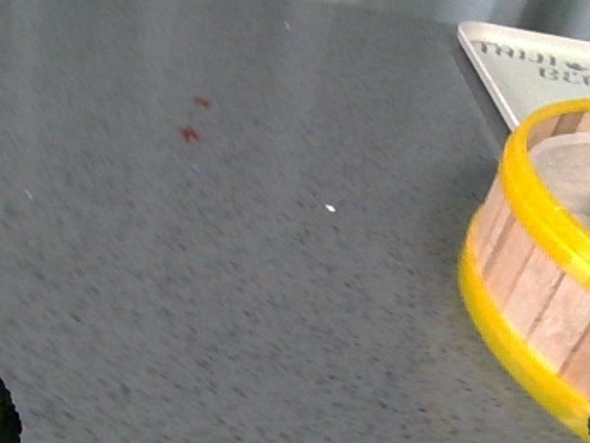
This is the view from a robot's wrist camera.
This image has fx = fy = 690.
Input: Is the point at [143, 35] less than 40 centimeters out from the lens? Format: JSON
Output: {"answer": false}
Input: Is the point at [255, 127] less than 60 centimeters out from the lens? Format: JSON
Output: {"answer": true}
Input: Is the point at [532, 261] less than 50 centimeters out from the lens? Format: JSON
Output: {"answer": true}
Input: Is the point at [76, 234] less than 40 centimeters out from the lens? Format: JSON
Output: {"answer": true}
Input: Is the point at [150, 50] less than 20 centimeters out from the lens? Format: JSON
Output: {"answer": false}
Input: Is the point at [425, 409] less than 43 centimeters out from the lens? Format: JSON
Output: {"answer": true}
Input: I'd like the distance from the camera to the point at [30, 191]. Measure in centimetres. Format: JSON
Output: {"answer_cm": 29.5}
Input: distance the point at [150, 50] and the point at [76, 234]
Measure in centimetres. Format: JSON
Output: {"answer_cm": 21.9}
